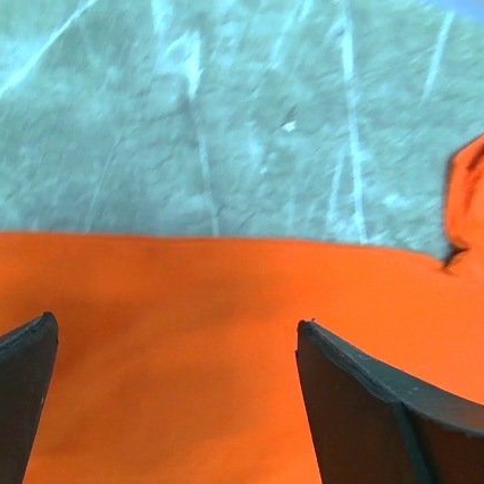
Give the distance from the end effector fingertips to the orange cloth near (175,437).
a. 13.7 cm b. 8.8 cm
b.
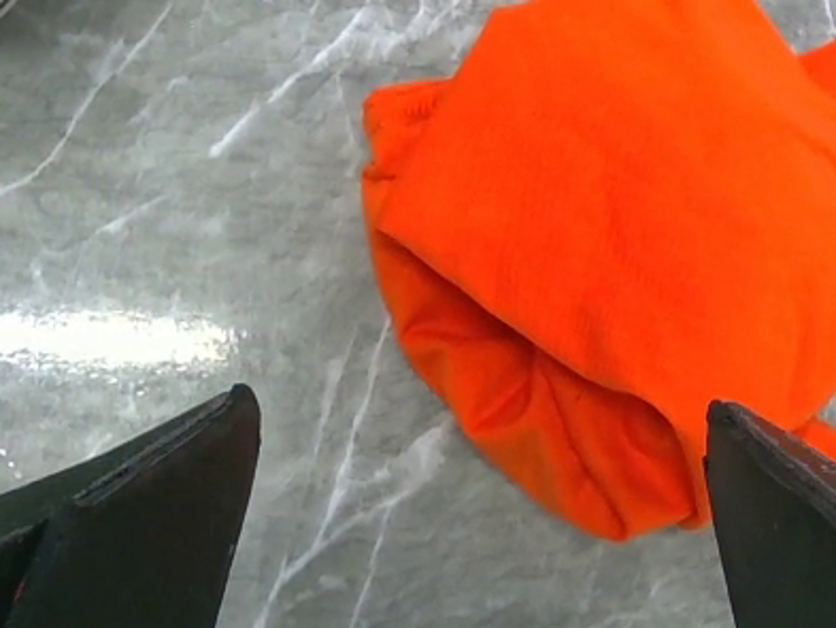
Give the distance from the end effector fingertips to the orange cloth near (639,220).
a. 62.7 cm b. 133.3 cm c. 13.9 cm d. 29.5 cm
c.
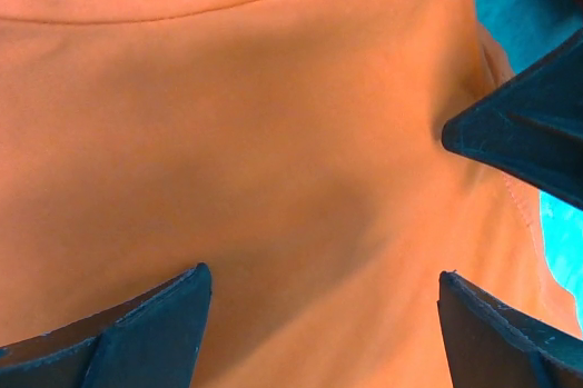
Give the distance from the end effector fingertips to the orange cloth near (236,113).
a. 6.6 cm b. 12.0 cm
a.
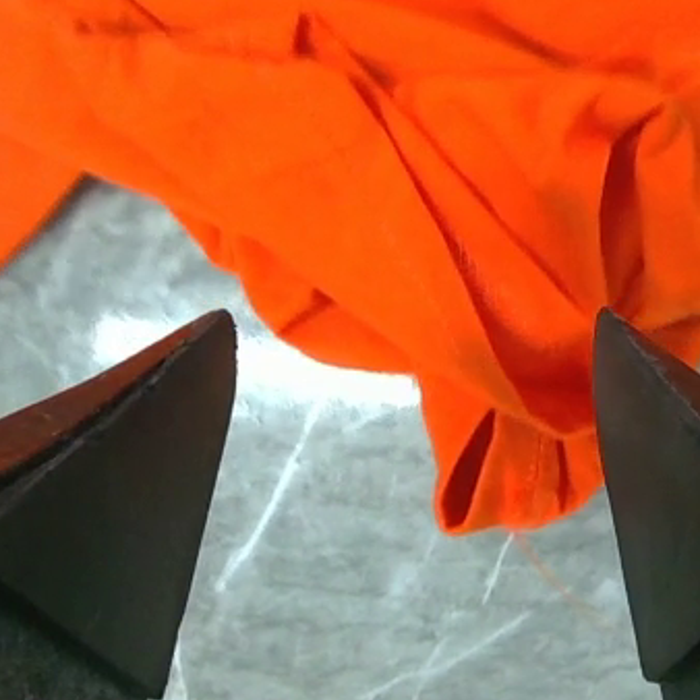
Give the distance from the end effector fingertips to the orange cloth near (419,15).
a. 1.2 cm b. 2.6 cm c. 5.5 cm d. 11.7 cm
d.
